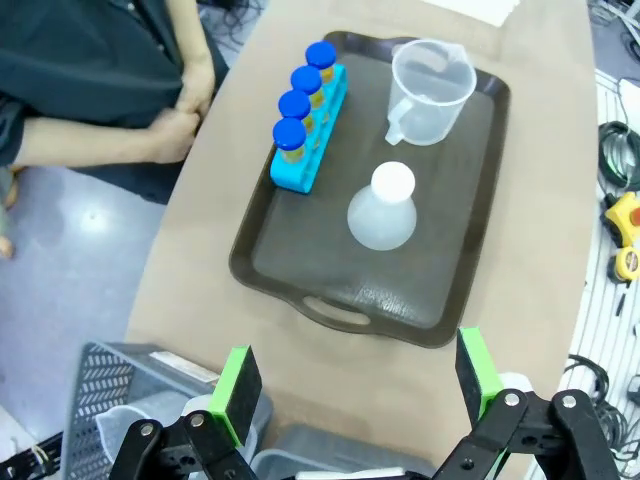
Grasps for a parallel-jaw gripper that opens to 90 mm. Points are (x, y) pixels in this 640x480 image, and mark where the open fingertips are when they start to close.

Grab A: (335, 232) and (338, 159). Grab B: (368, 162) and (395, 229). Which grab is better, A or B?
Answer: B

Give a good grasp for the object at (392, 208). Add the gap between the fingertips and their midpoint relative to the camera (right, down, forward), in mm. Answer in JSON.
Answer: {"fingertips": [[365, 163], [419, 218]], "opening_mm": 75, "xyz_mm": [67, -53, 340]}

